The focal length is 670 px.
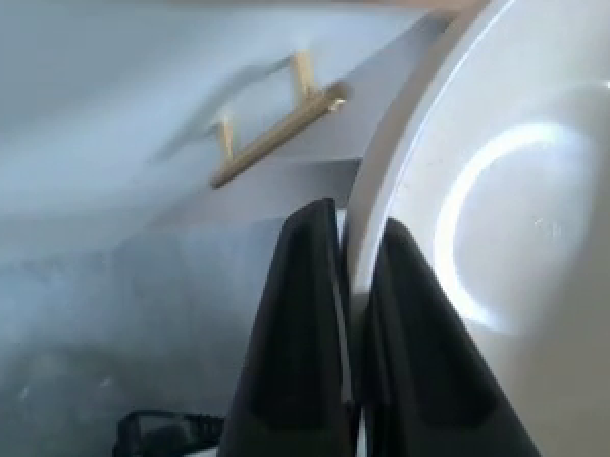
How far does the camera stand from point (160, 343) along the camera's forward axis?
934 mm

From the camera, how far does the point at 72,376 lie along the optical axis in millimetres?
869

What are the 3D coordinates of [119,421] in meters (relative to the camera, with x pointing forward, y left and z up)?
(0.890, 0.251, -0.261)

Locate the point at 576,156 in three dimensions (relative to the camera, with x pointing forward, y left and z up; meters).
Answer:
(0.172, -0.069, 0.018)

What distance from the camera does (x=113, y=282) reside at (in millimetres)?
913

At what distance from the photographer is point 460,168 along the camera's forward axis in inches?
6.31

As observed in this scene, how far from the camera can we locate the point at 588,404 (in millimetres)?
173

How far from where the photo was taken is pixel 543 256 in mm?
175

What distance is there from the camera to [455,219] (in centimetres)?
16.5

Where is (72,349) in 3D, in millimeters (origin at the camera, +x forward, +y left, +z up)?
(874, 307, -161)

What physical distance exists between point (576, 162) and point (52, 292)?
0.811 m

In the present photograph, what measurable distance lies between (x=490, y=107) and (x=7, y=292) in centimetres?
81.7

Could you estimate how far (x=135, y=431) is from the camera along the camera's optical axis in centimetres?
85.2

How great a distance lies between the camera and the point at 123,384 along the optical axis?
901 millimetres

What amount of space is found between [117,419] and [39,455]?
106 millimetres
